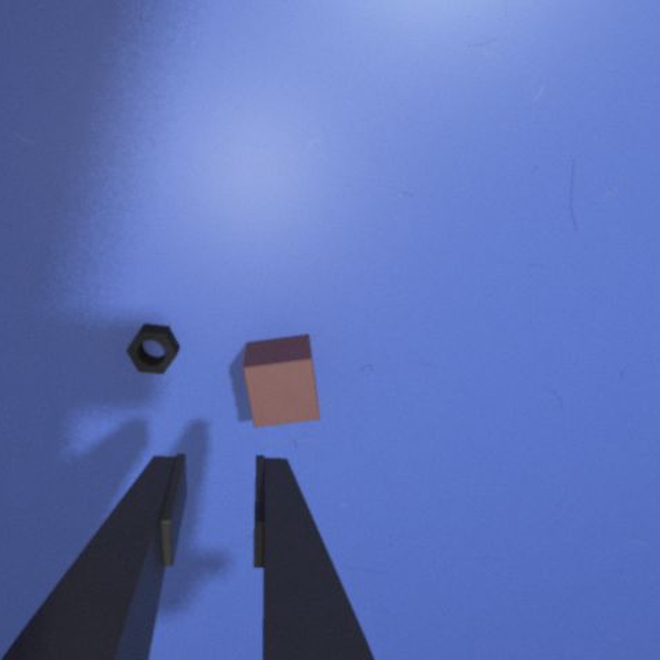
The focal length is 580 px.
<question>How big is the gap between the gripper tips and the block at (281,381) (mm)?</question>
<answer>about 85 millimetres</answer>
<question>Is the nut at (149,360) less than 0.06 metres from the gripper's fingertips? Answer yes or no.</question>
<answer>no</answer>
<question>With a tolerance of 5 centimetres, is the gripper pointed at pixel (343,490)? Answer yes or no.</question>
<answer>no</answer>
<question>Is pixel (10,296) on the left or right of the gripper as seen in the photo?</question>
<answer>left</answer>
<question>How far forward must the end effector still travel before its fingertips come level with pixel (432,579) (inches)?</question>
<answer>about 4.1 inches</answer>
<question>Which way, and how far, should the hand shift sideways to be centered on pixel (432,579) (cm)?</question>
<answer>right by 10.0 centimetres</answer>
